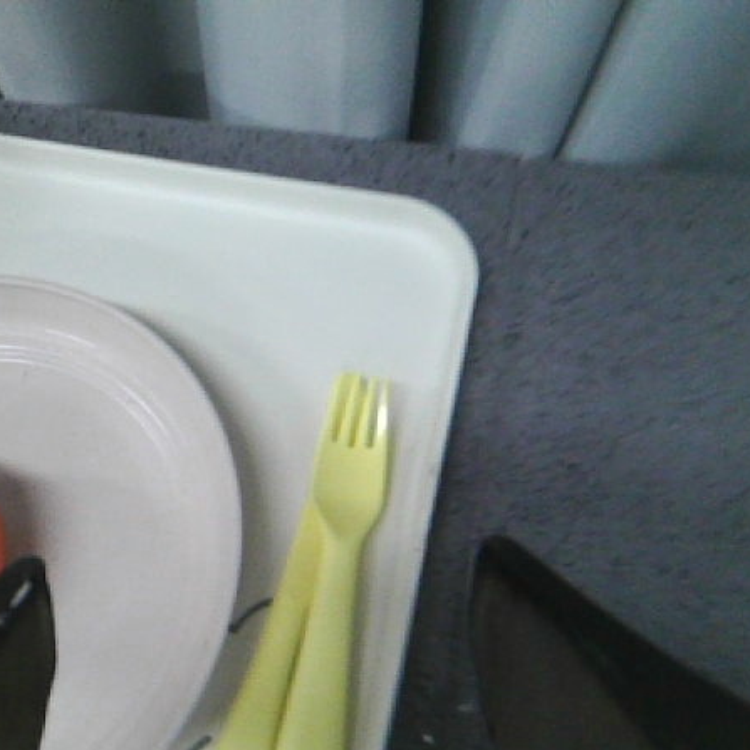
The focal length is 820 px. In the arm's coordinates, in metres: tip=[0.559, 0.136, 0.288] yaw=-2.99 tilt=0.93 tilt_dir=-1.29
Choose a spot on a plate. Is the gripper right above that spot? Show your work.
Plate: at (22, 385)
Spot straight below the gripper: (349, 748)
Gap right in the picture ≈ -0.107 m
Gap up in the picture ≈ 0.125 m
Picture right, in the arm's axes = (cos(yaw), sin(yaw)) = (cos(-2.99), sin(-2.99)) = (-0.989, -0.151)
Picture up, in the arm's axes = (-sin(yaw), cos(yaw)) = (0.151, -0.989)
Move = gap right × picture right + gap up × picture up = -0.107 × (-0.989, -0.151) + 0.125 × (0.151, -0.989) = (0.125, -0.107) m
New position = tip + move = (0.559, 0.136) + (0.125, -0.107) = (0.684, 0.029) m
Distance to move = √(0.125² + (-0.107)²) = 0.165 m
Lined up (within 0.02 m)? 0.165 ≥ 0.02, so no
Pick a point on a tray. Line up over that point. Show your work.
Tray: at (281, 284)
Spot straight below the gripper: (349, 748)
Gap right in the picture ≈ -0.012 m
Gap up in the picture ≈ 0.159 m
Picture right, in the arm's axes = (cos(yaw), sin(yaw)) = (cos(-2.99), sin(-2.99)) = (-0.989, -0.151)
Picture up, in the arm's axes = (-sin(yaw), cos(yaw)) = (0.151, -0.989)
Move = gap right × picture right + gap up × picture up = -0.012 × (-0.989, -0.151) + 0.159 × (0.151, -0.989) = (0.036, -0.155) m
New position = tip + move = (0.559, 0.136) + (0.036, -0.155) = (0.595, -0.019) m
Distance to move = √(0.036² + (-0.155)²) = 0.159 m
Lined up already (within 0.02 m)? 0.159 ≥ 0.02, so no
